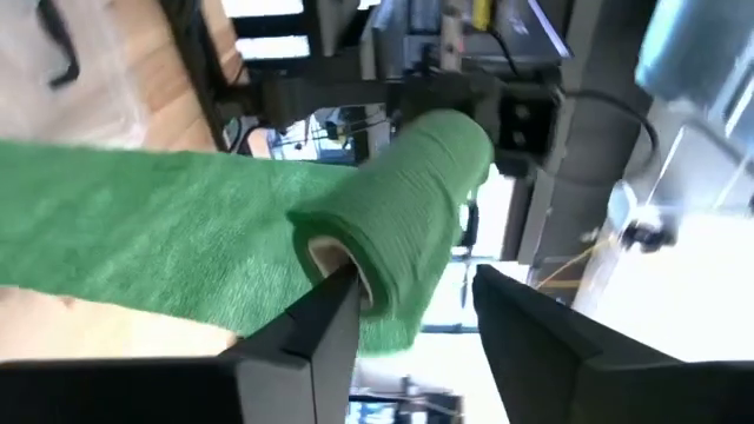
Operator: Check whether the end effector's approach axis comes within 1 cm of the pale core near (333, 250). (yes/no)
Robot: No.
